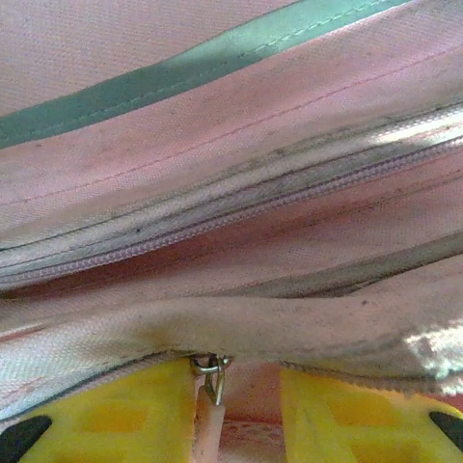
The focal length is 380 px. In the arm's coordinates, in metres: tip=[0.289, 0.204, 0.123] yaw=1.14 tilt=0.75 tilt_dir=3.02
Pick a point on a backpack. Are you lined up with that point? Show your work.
Backpack: at (120, 158)
Where the gripper would land if lowered vertically: (249, 370)
Gap right in the picture ≈ -0.033 m
Gap up in the picture ≈ 0.060 m
Picture right, in the arm's axes = (cos(yaw), sin(yaw)) = (cos(1.14), sin(1.14)) = (0.418, 0.909)
Picture up, in the arm's axes = (-sin(yaw), cos(yaw)) = (-0.909, 0.418)
Move = gap right * picture right + gap up * picture up = -0.033 * (0.418, 0.909) + 0.060 * (-0.909, 0.418) = (-0.068, -0.005) m
Target = tip + move = (0.289, 0.204) + (-0.068, -0.005) = (0.221, 0.199) m
Length of the move = sqrt((-0.068)^2 + (-0.005)^2) = 0.068 m
Lined up (within 0.02 m)? 0.068 >= 0.02, so no
